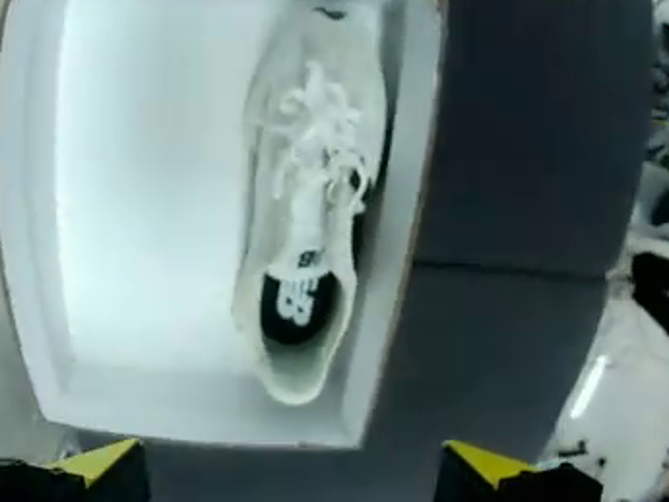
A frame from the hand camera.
Estimate the camera's range to the box at (x=41, y=169).
=> About 27.2 cm
Which is farther from the spot the photo was taken from, pixel (x=479, y=175) or the shoe at (x=305, y=210)?
=> Pixel (x=479, y=175)
I want the depth gap: how far behind pixel (x=344, y=417) is pixel (x=611, y=301)?
=> About 114.3 cm
How far does the camera sit from pixel (x=256, y=313)?
=> About 30.0 cm
camera to pixel (x=95, y=22) distance pls
=> About 26.4 cm
